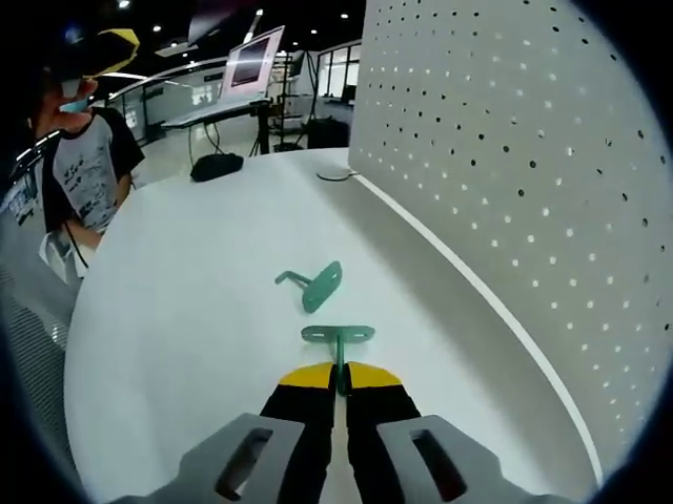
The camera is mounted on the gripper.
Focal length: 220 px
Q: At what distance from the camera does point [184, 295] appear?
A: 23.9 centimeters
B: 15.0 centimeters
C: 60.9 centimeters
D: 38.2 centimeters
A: B
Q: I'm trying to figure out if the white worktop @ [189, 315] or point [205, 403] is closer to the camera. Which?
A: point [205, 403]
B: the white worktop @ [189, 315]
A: A
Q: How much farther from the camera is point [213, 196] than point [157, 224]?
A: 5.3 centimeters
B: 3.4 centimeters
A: A
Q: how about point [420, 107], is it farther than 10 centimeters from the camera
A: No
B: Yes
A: B
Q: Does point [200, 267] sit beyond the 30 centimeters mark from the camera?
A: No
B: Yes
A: A
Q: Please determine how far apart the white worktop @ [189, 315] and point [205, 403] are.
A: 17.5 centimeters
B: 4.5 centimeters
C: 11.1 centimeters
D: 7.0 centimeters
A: D
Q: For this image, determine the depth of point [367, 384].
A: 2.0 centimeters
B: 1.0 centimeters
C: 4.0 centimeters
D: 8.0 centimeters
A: D
